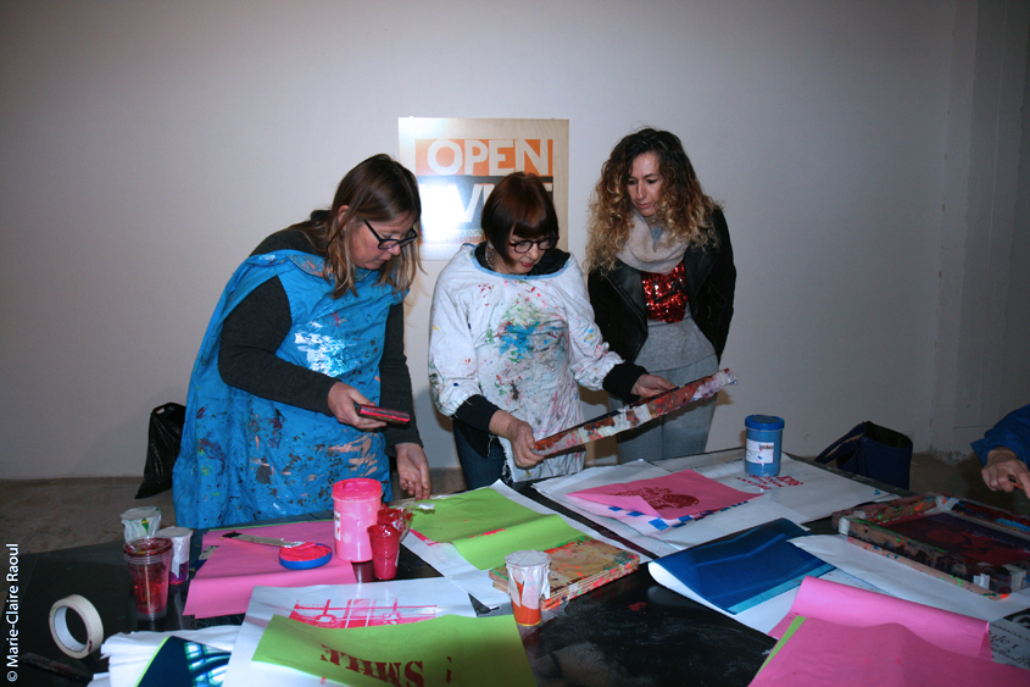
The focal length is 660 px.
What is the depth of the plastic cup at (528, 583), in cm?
98.4
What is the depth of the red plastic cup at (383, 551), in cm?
112.6
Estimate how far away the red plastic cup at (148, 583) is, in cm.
100.4
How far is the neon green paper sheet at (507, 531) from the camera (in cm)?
132.9
